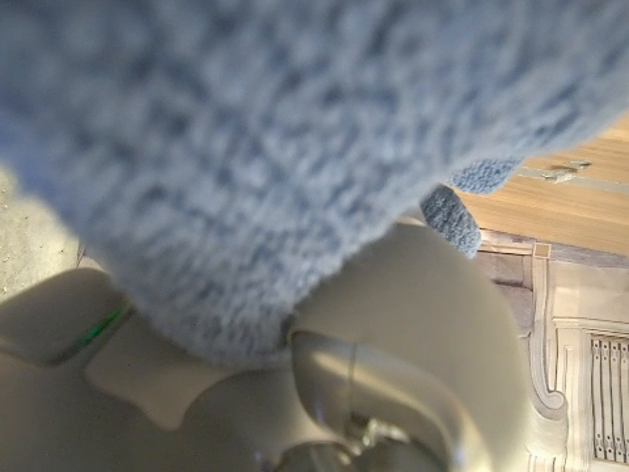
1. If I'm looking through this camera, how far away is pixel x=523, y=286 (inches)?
21.8 in.
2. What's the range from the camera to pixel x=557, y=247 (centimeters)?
56.5 cm.
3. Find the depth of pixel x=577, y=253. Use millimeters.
567 mm.
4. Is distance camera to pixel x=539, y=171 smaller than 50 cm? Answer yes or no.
Yes.
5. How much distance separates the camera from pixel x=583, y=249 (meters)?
0.568 m.
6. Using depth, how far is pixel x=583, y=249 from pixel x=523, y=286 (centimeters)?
11.7 cm.
